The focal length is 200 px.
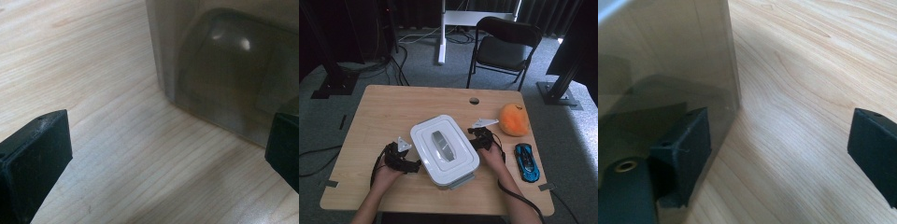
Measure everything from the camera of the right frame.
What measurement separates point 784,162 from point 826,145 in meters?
0.034

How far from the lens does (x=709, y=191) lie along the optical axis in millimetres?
141

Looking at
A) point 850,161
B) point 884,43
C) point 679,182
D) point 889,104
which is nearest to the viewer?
point 679,182

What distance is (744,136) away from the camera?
0.528 ft

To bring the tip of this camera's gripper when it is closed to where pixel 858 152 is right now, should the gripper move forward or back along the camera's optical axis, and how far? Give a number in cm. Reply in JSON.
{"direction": "back", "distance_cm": 2.1}

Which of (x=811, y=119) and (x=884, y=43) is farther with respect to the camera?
(x=884, y=43)

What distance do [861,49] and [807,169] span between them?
0.455 ft

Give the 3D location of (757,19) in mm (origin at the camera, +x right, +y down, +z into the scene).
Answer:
(13, -117, 255)

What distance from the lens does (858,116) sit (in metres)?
0.090

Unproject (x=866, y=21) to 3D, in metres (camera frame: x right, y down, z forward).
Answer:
(0.135, -0.103, 0.220)

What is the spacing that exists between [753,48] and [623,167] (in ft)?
0.608

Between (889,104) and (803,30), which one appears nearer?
(889,104)

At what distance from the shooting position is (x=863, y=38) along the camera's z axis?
0.671 feet

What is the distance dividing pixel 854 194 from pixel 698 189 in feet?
0.339

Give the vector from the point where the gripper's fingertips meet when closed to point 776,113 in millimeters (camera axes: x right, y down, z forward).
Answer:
(9, -5, 57)

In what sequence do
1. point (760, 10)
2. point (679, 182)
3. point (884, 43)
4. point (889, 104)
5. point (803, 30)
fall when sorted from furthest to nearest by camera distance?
point (760, 10)
point (803, 30)
point (884, 43)
point (889, 104)
point (679, 182)

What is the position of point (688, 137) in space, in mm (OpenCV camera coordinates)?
(-22, 10, 77)

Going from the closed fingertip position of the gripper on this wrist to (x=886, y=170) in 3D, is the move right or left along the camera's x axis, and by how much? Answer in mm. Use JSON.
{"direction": "right", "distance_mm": 37}

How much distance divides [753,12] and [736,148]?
7.64 inches

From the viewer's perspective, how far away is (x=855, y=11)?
234 mm

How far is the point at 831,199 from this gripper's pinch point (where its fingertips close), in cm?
6.3

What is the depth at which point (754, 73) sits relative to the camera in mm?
200

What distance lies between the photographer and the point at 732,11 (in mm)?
275

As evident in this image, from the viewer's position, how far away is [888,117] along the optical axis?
15.0 cm

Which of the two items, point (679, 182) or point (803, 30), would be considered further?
point (803, 30)

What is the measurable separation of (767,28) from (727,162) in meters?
0.168

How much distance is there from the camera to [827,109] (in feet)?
0.533
